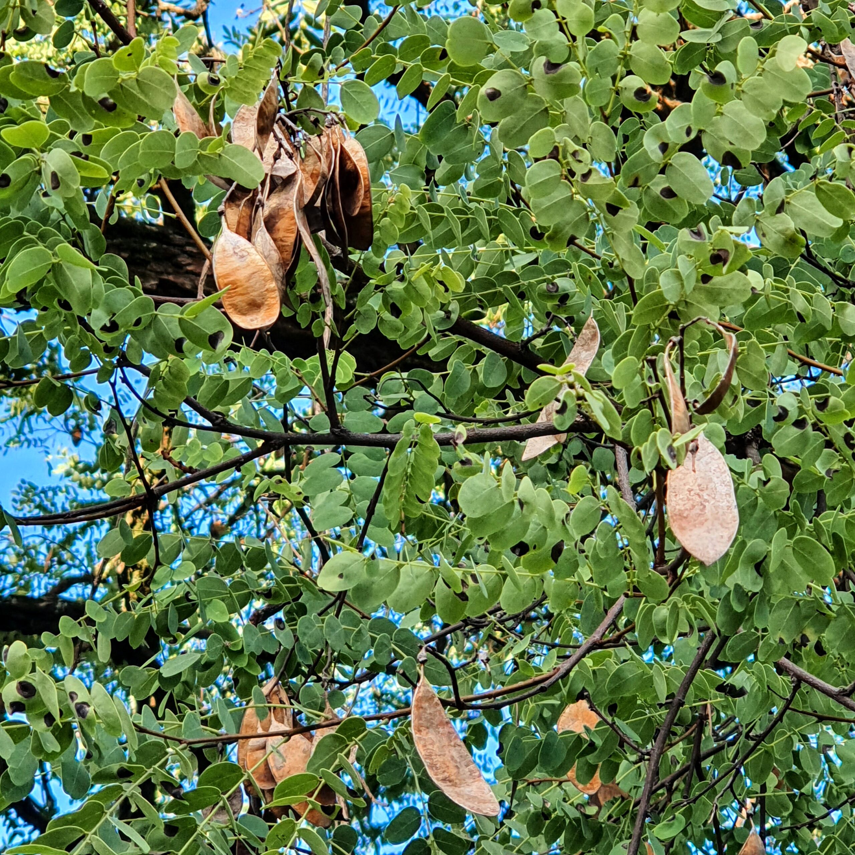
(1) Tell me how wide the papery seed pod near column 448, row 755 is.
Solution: 2.7 centimetres.
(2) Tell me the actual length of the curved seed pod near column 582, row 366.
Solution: 9.9 centimetres.
